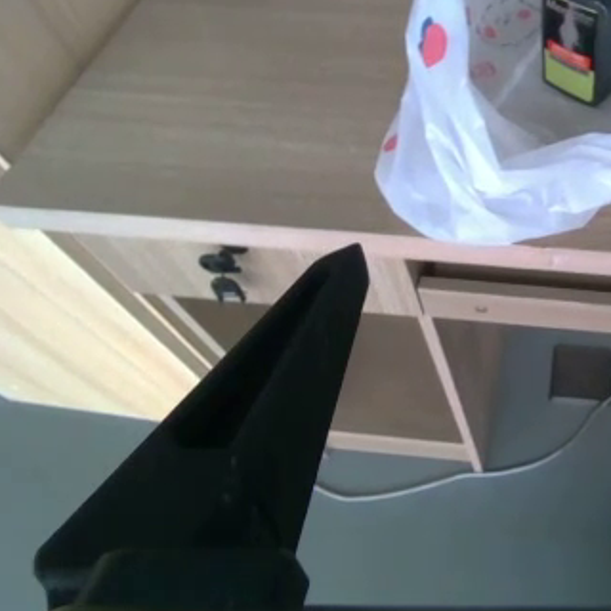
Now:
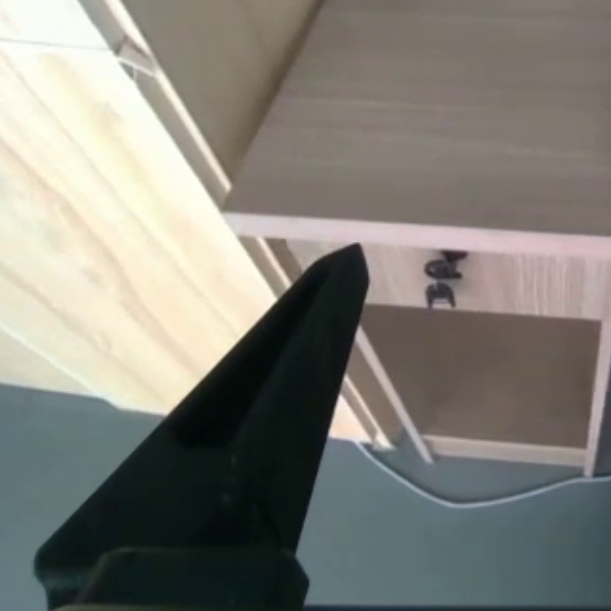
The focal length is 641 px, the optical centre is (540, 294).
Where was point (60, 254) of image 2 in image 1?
out of view
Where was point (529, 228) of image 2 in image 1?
[283, 222]
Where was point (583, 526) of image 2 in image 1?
[469, 520]
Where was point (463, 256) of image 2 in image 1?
[243, 251]
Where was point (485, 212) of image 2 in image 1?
[244, 207]
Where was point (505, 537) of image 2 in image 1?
[390, 531]
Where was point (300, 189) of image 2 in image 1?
[69, 183]
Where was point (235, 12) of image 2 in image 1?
[15, 4]
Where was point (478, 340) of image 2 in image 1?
[373, 335]
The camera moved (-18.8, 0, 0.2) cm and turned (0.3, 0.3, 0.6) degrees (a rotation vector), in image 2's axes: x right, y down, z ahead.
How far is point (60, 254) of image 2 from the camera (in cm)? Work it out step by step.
Match in image 1: out of view, so can't triangulate
Estimated depth ≈ 66.6 cm
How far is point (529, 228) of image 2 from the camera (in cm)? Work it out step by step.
Match in image 1: (283, 222)
Lens distortion: small
With the camera's turn undone = (283, 222) rotated by (-0.3, -0.3, -0.6) degrees = (279, 228)
Disparity in x = 279 − 529 = -250 px
Pixels from centre = 279 − 540 = -261 px
Depth = (focal length × move right − pixels from centre × move ahead) / disparity = (641 × (-18.8) − (-261) × 0.2) / (-250) = (-12050.8 − (-52.2)) / (-250) = -11998.6 / (-250) = 48.0 cm
